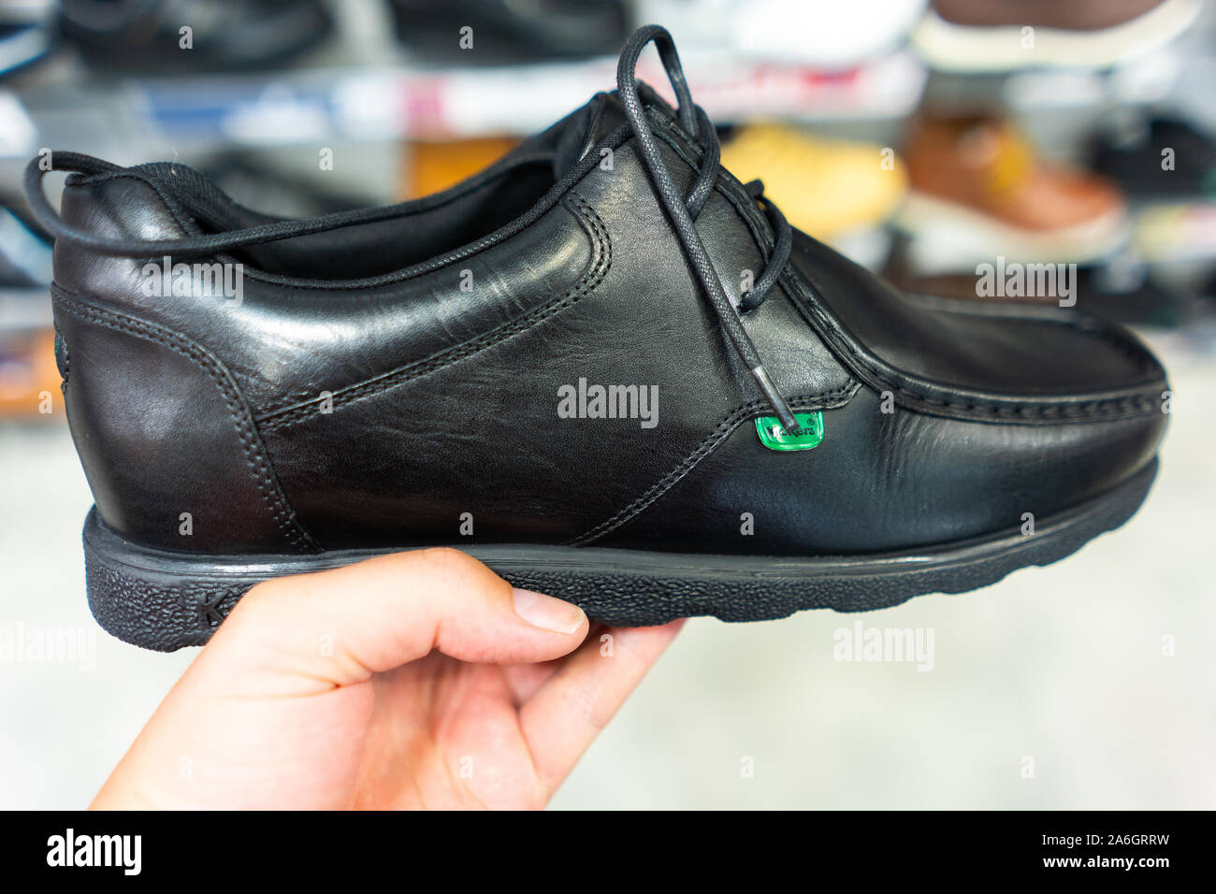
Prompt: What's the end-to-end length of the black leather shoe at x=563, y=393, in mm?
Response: 286 mm.

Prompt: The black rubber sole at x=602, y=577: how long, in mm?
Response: It's about 294 mm long.

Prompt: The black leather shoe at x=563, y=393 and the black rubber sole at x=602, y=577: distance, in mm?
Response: About 54 mm.

